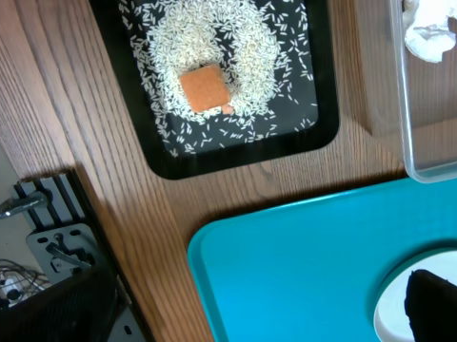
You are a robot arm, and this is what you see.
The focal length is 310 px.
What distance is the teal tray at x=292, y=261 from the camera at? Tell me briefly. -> 15.5 inches from the camera.
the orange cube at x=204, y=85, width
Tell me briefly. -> Best guess: 1.4 inches.
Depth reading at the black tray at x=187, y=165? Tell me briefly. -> 12.8 inches.
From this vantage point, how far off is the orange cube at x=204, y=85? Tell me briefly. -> I'd say 11.0 inches.
